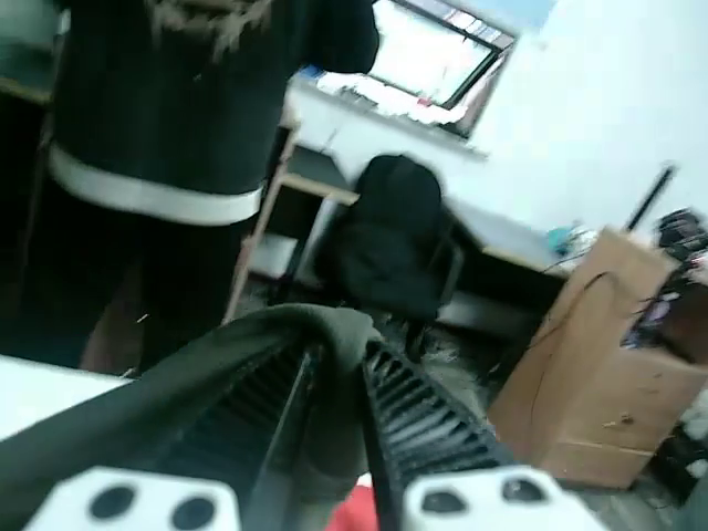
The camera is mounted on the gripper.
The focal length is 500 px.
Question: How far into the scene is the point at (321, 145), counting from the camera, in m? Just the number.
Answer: 2.103

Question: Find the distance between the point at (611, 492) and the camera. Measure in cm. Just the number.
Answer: 186.4

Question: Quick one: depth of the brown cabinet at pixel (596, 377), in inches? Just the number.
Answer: 62.0

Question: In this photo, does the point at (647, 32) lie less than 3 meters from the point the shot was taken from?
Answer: yes

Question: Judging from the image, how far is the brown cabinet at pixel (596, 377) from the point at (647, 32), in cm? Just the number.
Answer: 158.1

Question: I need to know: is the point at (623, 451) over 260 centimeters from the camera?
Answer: no

